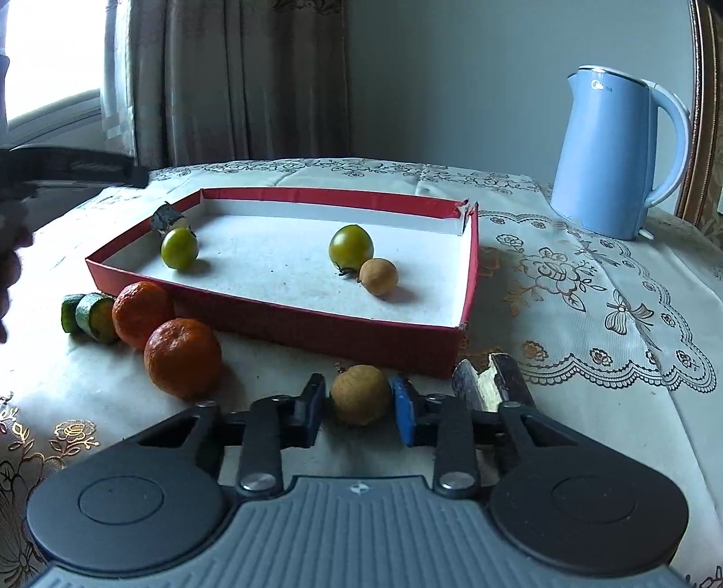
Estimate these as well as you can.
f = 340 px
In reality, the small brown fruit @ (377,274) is 25 mm wide.
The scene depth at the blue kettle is 339 mm.
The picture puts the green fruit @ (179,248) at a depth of 256 mm.
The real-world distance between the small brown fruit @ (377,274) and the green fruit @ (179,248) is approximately 170 mm.
